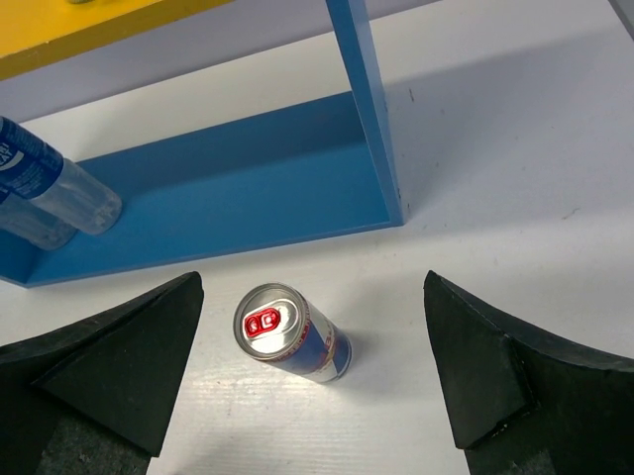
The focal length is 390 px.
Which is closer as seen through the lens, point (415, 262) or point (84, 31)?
point (84, 31)

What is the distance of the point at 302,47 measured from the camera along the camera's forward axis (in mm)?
574

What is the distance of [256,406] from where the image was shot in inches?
14.33

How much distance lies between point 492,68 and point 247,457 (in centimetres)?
49.3

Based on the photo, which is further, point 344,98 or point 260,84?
point 260,84

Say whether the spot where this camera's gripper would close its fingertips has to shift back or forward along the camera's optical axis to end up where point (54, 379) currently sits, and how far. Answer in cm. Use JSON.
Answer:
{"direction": "back", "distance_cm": 7.8}

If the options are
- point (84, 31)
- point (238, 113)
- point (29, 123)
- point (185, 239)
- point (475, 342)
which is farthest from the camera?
point (29, 123)

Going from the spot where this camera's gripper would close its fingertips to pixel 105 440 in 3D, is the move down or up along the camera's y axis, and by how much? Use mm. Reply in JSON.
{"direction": "down", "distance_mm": 28}

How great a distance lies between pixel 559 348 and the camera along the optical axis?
0.077 m

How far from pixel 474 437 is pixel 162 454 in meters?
0.369

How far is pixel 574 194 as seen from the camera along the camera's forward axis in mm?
366

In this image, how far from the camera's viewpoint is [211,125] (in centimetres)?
55.4

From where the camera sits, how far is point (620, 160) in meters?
0.367

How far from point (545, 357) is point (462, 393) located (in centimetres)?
4.2

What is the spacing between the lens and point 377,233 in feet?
1.336

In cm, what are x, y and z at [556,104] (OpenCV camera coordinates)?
(24.8, -14.1, 41.3)

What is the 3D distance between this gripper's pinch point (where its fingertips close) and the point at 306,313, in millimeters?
106

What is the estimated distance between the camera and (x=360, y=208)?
41.6 cm

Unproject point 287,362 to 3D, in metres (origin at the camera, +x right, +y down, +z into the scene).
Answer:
(-0.025, 0.083, 0.255)

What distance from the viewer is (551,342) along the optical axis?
0.267 feet

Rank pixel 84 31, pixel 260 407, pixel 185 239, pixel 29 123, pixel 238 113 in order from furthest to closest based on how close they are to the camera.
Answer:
pixel 29 123, pixel 238 113, pixel 185 239, pixel 260 407, pixel 84 31

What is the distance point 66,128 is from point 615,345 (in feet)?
2.668

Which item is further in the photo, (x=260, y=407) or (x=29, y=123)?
(x=29, y=123)

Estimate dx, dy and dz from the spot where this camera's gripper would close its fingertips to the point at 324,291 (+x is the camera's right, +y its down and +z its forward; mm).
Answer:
(5, 38, 246)

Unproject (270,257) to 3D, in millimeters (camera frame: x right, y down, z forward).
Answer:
(-60, 25, 432)

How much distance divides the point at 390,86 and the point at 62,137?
0.555m

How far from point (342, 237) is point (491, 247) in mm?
148
